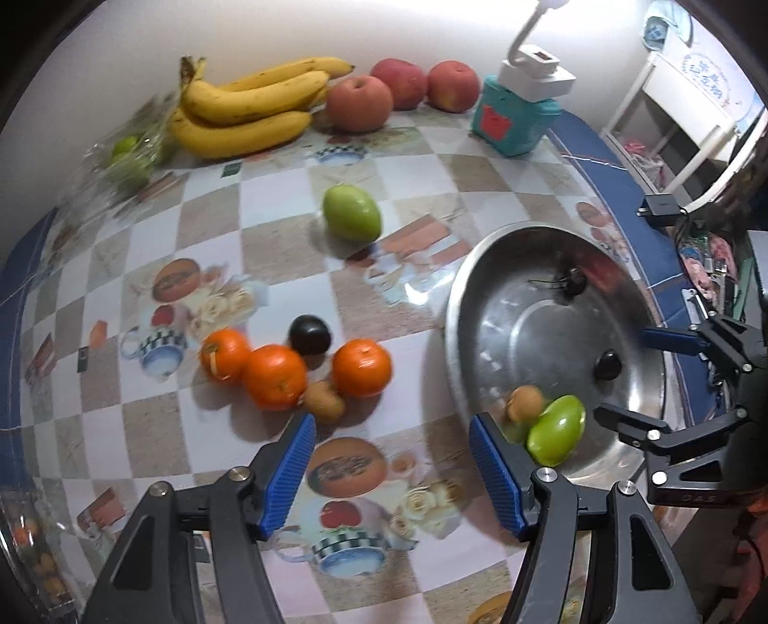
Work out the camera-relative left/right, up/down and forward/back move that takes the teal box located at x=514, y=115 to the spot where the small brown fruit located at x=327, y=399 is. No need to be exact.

left: 17 centimetres, down: 28 centimetres and back: 7 centimetres

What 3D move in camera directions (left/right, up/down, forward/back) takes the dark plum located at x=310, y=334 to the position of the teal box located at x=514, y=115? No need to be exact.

right: 19 centimetres, up: 24 centimetres and forward: 6 centimetres

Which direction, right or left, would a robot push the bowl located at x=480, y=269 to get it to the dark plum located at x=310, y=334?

left

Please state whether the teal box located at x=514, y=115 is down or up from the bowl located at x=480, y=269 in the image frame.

up

